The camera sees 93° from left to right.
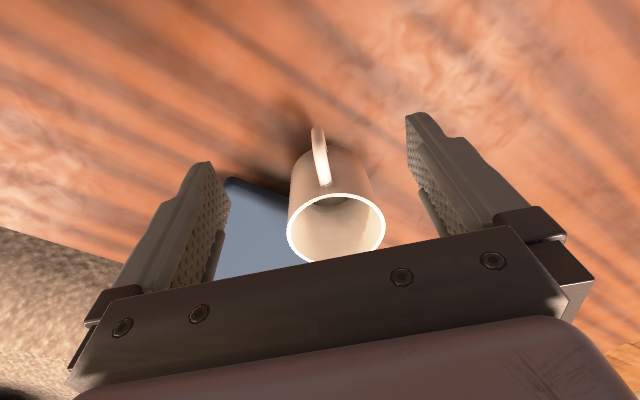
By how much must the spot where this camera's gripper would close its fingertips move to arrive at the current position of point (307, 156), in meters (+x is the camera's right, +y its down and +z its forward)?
(-0.009, -0.027, 0.164)

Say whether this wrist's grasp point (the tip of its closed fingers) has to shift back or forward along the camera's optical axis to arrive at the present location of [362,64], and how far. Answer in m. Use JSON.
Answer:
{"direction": "forward", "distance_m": 0.127}

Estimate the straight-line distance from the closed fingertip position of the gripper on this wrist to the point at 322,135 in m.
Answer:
0.12

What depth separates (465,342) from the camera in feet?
0.16

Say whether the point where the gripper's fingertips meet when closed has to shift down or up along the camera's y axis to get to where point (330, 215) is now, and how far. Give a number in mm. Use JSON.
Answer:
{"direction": "down", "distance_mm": 37}

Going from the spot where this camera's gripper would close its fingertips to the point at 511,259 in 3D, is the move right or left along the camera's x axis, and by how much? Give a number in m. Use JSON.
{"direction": "right", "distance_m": 0.041}

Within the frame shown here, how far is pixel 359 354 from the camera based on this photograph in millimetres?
51

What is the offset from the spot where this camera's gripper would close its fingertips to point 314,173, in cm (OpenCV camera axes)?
(-0.1, -0.6, 13.0)

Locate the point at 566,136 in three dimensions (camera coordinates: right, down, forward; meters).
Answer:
(0.274, -0.071, 0.338)

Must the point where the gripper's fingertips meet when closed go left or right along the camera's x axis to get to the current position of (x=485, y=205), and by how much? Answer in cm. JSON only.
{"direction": "right", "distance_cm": 5.0}

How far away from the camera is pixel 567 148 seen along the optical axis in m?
0.35

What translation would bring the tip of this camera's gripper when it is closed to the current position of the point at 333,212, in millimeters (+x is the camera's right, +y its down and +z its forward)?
(20, 33, 209)

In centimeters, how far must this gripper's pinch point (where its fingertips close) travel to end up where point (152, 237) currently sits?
7.8

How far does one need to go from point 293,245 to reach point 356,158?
11.4 cm

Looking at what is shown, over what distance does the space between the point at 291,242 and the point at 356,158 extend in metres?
0.11

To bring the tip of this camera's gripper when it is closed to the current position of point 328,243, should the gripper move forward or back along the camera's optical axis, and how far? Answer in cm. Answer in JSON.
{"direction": "forward", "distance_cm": 17.0}

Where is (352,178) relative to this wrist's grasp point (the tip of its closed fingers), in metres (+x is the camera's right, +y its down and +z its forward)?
(0.034, -0.001, 0.121)

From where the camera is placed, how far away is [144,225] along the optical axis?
0.38m

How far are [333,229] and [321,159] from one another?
116 millimetres

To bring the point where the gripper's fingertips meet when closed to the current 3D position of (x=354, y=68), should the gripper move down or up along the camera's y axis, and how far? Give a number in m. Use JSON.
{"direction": "up", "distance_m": 0.103}
